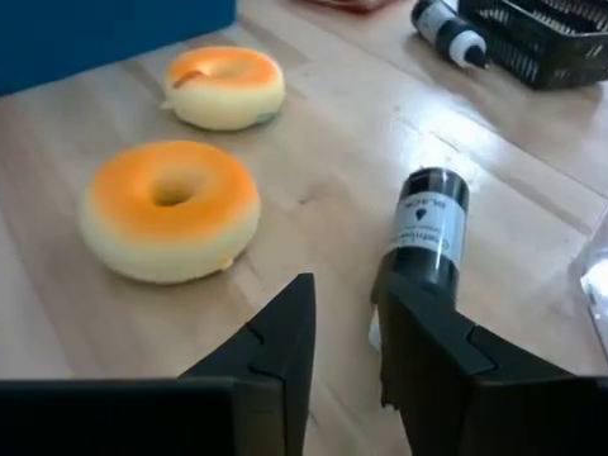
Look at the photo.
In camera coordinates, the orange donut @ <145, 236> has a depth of 17.3cm.
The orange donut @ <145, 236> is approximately 7.8cm in width.
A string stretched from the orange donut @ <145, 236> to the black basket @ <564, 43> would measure 32.8cm.
